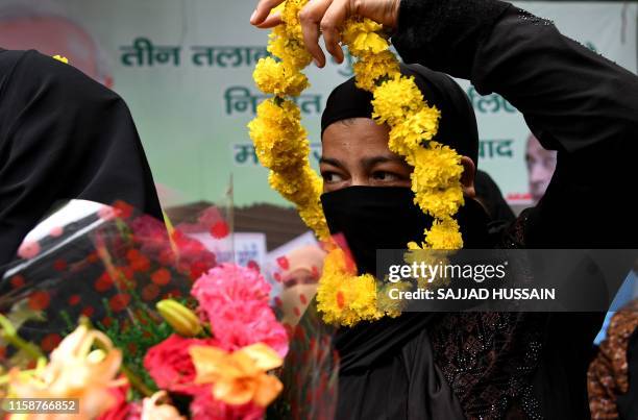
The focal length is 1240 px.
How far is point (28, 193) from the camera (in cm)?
140.5
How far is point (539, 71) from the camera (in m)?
1.441
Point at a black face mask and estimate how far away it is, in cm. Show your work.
Pixel: (390, 221)
Endpoints: (325, 217), (486, 225)
Size in pixels = sqrt((486 - 325)^2 + (225 - 217)^2) = 161 px
Actual size: about 20.6 cm
Depth = focal length * actual size / size in pixels = 1240 * 20.6 / 161 = 158.7 cm
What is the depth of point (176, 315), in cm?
112.4
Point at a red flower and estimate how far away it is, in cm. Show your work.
Pixel: (174, 364)
Endpoints: (173, 391), (174, 335)
Size in pixels = sqrt((174 - 173)^2 + (391 - 335)^2) = 56 px
Actual size: about 5.1 cm
Depth = focal length * actual size / size in pixels = 1240 * 5.1 / 56 = 112.9 cm
